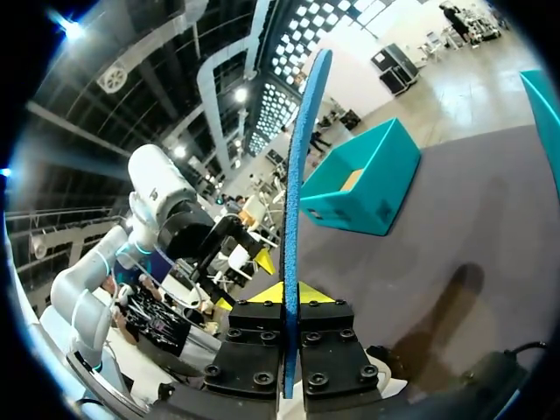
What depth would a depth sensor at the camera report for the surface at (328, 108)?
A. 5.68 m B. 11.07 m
A
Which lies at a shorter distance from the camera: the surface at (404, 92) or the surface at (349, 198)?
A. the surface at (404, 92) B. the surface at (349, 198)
B
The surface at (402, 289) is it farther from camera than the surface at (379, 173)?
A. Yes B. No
B
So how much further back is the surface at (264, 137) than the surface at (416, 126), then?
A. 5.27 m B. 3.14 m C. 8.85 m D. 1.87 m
A
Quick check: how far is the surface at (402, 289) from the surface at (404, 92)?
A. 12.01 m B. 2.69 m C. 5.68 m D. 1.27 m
C
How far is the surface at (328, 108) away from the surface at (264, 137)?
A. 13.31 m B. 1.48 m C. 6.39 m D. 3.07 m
D
